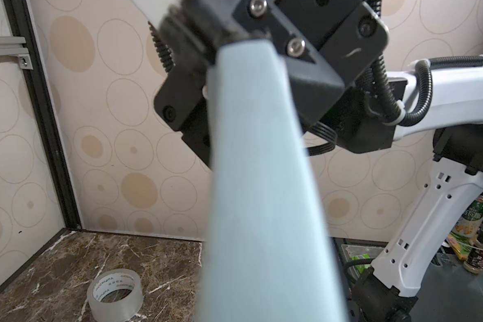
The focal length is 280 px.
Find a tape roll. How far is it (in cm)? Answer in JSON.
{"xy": [112, 314], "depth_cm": 51.0}
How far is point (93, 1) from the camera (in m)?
0.578
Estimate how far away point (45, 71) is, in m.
0.648
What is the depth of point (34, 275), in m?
0.612
